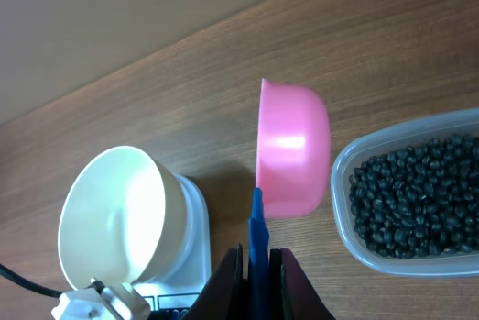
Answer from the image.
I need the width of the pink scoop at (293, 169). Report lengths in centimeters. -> 3.2
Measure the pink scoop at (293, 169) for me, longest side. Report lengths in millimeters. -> 62
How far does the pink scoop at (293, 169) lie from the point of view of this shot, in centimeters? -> 12.8
